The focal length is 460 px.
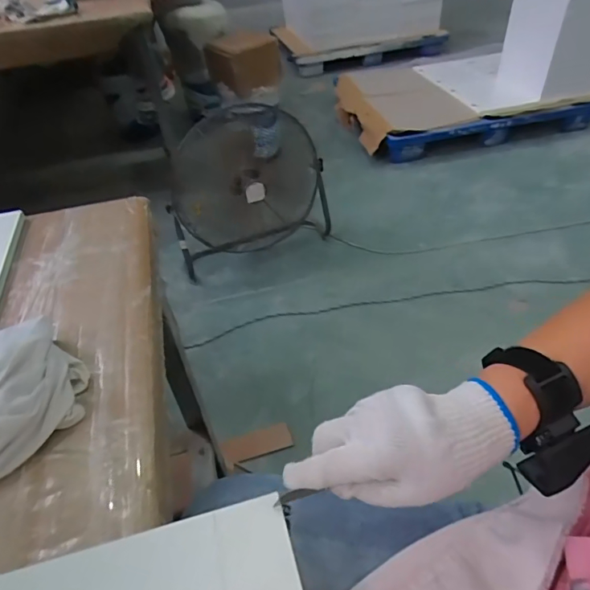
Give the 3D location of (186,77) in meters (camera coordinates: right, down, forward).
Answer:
(-0.617, -1.231, 2.582)

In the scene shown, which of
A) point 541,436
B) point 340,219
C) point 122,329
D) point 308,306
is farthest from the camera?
point 340,219

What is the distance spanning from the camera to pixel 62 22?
1.55 metres

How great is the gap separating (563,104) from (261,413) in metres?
2.02

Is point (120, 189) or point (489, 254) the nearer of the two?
point (489, 254)

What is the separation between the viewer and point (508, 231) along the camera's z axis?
178.7cm

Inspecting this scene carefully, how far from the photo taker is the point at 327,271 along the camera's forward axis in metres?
1.70

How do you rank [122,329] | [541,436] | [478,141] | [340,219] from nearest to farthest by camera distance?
[541,436], [122,329], [340,219], [478,141]

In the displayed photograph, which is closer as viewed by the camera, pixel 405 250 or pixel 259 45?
pixel 405 250

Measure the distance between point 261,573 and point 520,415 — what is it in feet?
0.68

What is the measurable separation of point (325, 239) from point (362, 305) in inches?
16.20

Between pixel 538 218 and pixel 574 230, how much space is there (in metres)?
0.13

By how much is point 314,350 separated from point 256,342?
7.51 inches

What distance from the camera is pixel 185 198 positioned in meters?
1.64

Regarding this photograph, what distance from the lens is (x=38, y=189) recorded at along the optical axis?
2.24 meters

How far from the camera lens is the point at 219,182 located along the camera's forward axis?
63.29 inches

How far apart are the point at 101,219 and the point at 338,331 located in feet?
3.17

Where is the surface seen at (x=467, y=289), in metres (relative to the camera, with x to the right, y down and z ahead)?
(0.595, -0.018, 1.573)

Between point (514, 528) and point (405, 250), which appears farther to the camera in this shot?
point (405, 250)

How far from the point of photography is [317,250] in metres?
1.81

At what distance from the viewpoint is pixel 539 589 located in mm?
317

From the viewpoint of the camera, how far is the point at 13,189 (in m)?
2.22

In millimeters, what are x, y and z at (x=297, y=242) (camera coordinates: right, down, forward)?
(11, -212, 1833)
